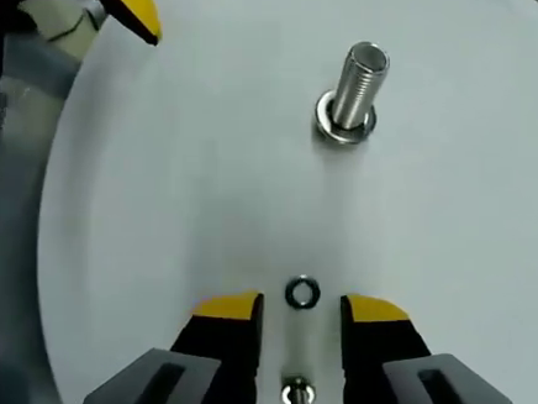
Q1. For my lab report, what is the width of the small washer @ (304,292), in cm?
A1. The small washer @ (304,292): about 1.9 cm.

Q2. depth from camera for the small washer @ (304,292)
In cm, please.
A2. It's 13.3 cm away.

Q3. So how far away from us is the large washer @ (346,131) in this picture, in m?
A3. Its depth is about 0.141 m.

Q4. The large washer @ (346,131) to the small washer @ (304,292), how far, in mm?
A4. Around 90 mm.

